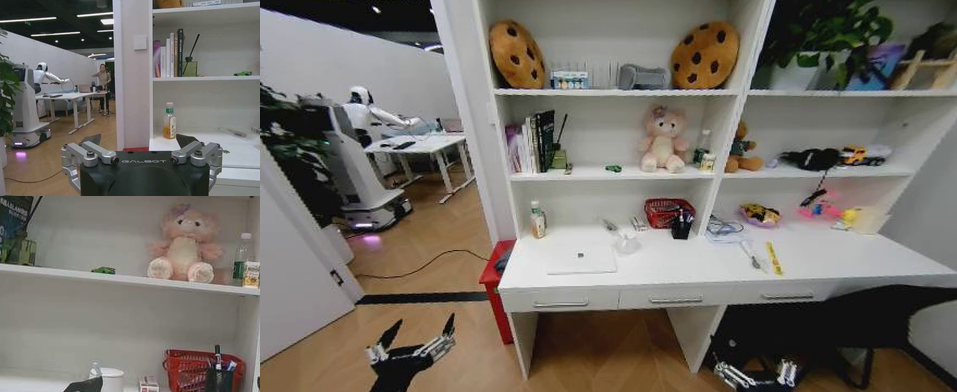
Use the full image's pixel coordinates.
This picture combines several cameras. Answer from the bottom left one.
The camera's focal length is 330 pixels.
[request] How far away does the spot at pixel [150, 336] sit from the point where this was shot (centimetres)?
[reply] 115.9 centimetres.
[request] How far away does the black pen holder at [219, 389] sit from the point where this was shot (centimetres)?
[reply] 87.9 centimetres.
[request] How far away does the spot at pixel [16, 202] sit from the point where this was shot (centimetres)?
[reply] 110.5 centimetres.
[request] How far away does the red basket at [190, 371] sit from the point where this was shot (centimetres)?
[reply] 97.3 centimetres.
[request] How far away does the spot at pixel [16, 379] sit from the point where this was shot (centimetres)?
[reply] 104.3 centimetres.
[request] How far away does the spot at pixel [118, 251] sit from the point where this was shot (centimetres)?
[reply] 117.0 centimetres.
